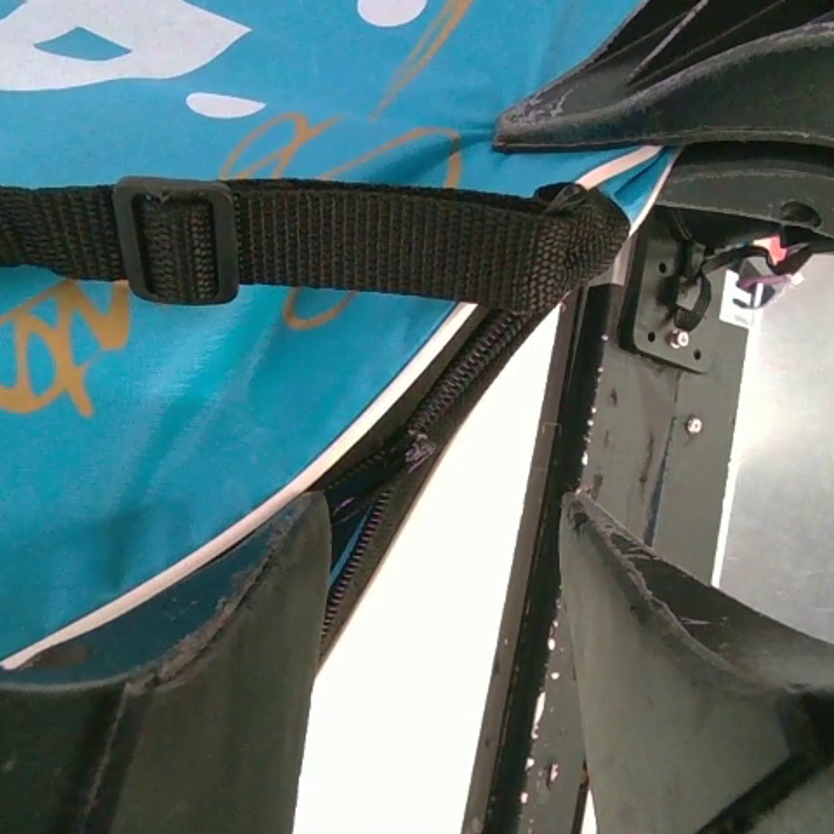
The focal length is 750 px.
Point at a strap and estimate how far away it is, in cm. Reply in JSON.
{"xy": [190, 238], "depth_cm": 13.1}
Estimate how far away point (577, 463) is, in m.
0.41
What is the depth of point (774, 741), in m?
0.05
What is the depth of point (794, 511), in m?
0.51
